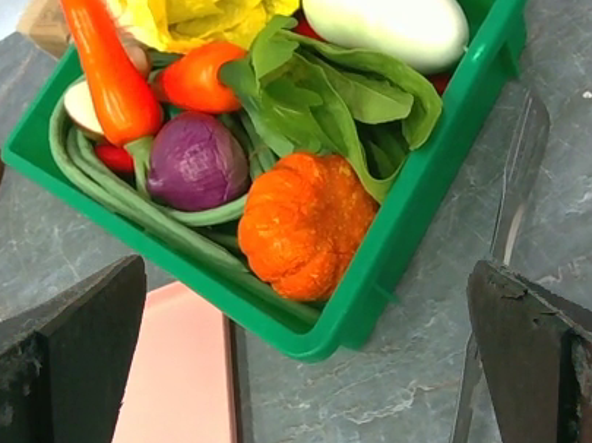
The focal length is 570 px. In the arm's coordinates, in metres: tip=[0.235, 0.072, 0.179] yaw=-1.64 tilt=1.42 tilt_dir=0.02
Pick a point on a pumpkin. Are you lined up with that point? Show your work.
Pumpkin: at (309, 212)
Where the gripper would land if it went straight down: (475, 389)
Offset right in the picture ≈ -0.051 m
Offset up in the picture ≈ 0.077 m
Picture right, in the arm's axes = (cos(yaw), sin(yaw)) = (cos(-1.64), sin(-1.64)) = (-0.069, -0.998)
Picture up, in the arm's axes = (-sin(yaw), cos(yaw)) = (0.998, -0.069)
Move = offset right × picture right + offset up × picture up = -0.051 × (-0.069, -0.998) + 0.077 × (0.998, -0.069) = (0.080, 0.046) m
New position = tip + move = (0.235, 0.072) + (0.080, 0.046) = (0.315, 0.118) m
Distance to move = √(0.080² + 0.046²) = 0.092 m
Lined up (within 0.02 m)? 0.092 ≥ 0.02, so no
